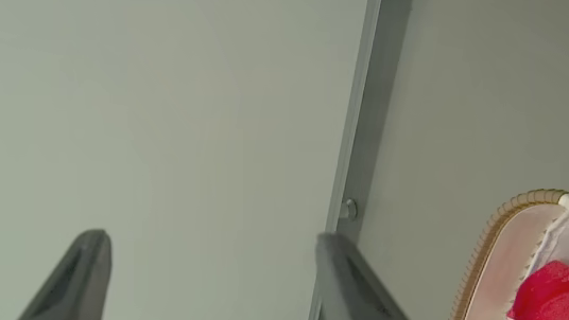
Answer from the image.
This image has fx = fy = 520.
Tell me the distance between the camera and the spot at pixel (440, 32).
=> Around 0.775 m
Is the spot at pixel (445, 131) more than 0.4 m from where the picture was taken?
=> Yes
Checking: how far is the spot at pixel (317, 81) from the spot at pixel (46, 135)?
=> Around 0.402 m
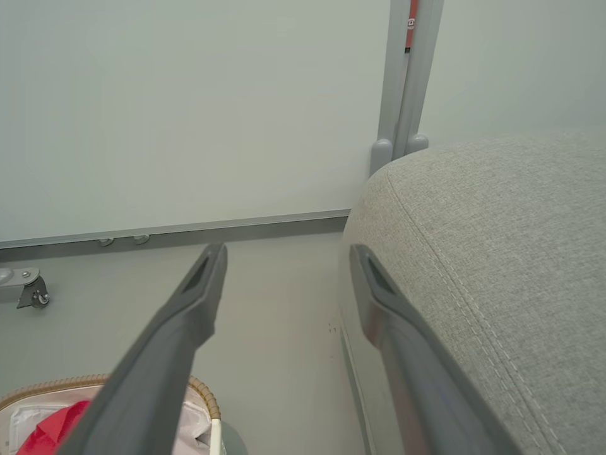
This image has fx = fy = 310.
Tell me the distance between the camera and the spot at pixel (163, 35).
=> Around 0.492 m
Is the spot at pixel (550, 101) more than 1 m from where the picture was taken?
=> No
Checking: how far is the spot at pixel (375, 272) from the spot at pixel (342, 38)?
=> Around 0.541 m
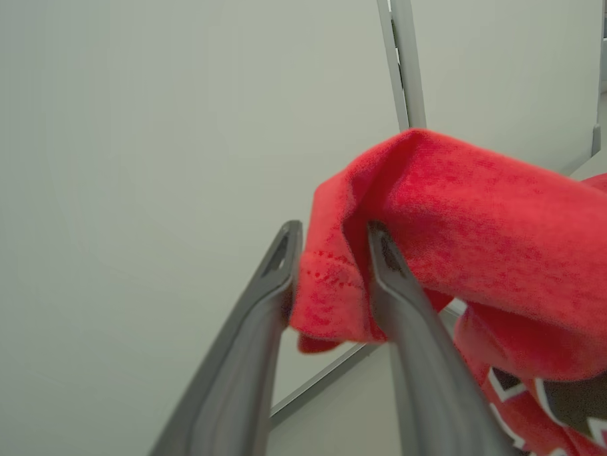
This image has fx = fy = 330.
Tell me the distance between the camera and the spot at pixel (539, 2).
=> Around 0.801 m
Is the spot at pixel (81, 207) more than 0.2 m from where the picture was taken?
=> Yes
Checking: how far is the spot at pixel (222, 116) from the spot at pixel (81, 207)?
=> Around 0.246 m
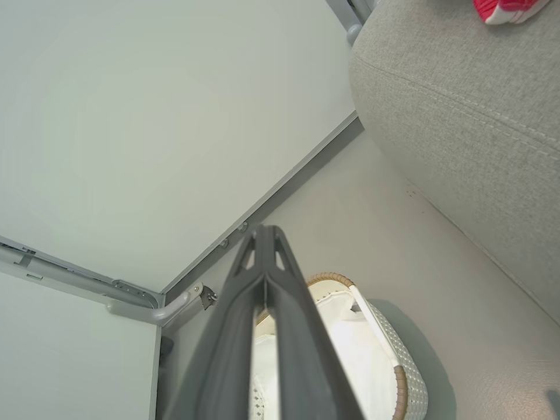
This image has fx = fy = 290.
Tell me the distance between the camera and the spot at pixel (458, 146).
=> Around 0.246 m
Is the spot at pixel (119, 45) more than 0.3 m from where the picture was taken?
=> Yes
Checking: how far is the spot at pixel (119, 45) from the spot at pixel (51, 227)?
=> Around 0.538 m
